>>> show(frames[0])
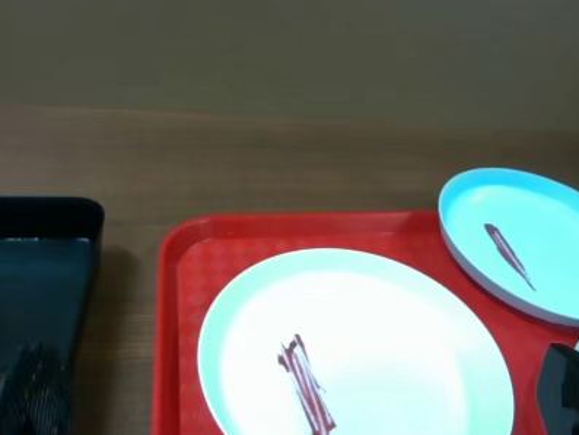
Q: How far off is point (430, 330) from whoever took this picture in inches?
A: ~12.7 inches
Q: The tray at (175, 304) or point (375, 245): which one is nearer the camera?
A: The tray at (175, 304)
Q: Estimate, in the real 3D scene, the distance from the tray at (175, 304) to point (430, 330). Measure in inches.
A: ~6.8 inches
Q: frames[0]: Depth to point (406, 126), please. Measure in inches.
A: ~25.0 inches
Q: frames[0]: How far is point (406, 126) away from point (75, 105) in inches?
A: ~16.5 inches
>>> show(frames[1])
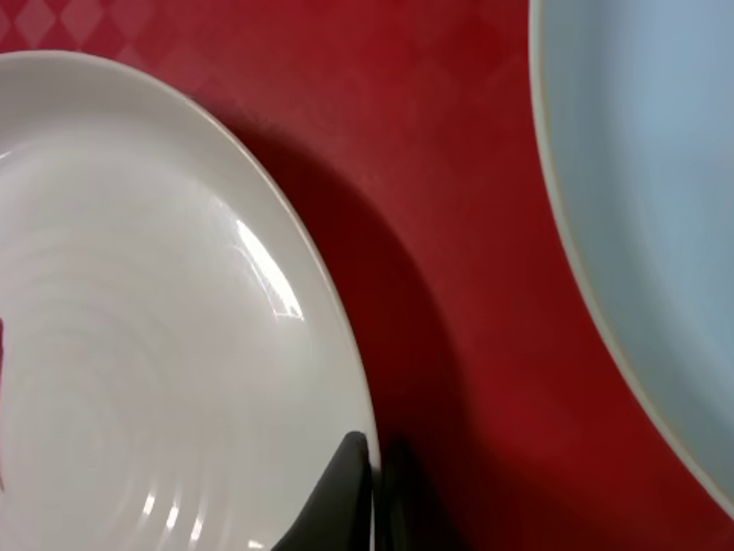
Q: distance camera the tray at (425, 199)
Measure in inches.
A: ~4.1 inches
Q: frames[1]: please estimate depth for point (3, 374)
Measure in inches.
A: ~5.3 inches
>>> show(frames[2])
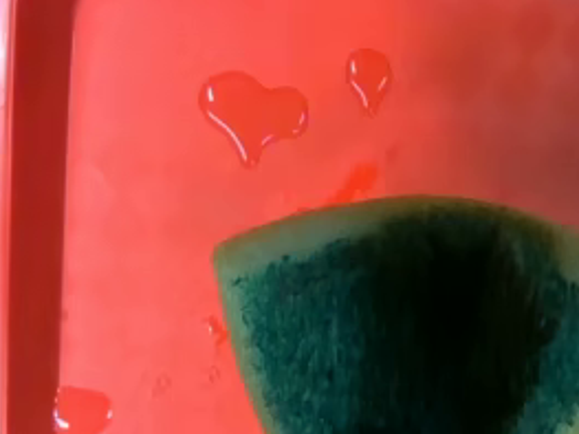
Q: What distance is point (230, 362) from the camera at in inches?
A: ~8.4 inches
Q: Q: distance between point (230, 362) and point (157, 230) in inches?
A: ~1.7 inches
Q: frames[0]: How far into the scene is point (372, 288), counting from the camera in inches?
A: ~13.6 inches
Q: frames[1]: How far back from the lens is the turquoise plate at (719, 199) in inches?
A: ~3.1 inches
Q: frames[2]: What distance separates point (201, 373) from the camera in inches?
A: ~8.4 inches
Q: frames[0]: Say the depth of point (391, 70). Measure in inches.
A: ~23.6 inches
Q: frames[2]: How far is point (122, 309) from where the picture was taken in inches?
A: ~8.2 inches
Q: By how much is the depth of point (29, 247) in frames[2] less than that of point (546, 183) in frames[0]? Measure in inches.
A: 10.2 inches
